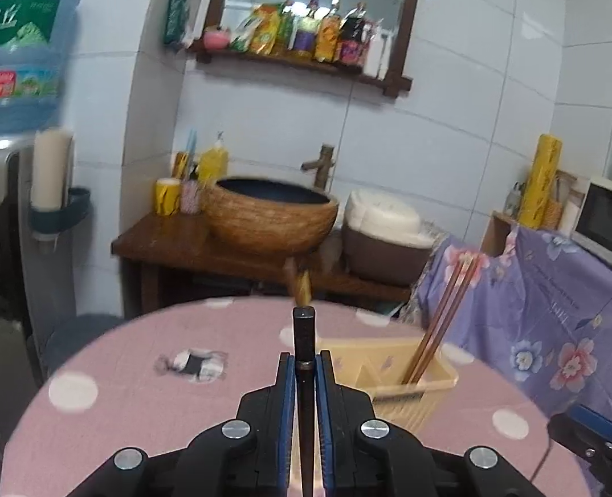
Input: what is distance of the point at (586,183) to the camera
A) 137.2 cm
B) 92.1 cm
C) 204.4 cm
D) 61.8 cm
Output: B
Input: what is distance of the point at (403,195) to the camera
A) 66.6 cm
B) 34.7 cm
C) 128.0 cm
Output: C
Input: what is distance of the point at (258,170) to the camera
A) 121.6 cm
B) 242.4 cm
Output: A
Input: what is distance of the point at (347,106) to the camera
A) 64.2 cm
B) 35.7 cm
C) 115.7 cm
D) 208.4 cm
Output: C
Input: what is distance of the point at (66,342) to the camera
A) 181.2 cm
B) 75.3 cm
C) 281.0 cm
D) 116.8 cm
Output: B
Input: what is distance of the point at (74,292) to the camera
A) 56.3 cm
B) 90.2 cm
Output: B
